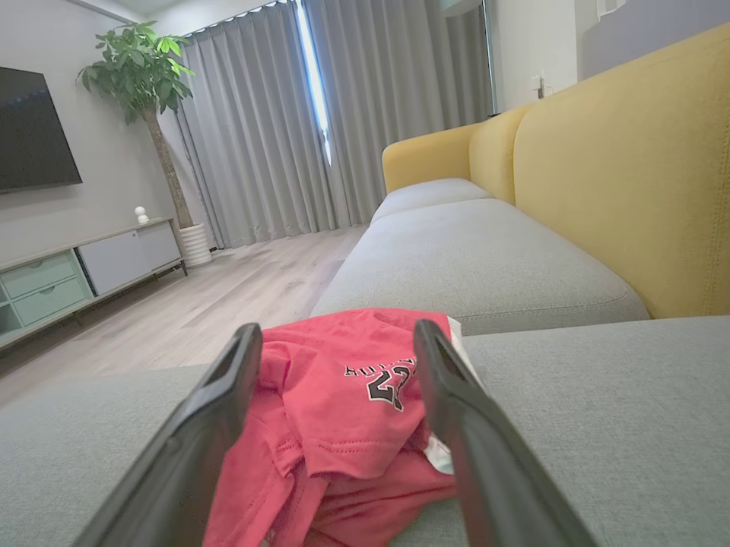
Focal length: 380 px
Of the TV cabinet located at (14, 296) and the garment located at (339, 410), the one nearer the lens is the garment.
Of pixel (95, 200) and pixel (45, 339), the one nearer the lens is pixel (45, 339).
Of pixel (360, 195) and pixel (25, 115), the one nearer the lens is pixel (25, 115).
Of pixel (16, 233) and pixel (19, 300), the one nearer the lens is pixel (19, 300).
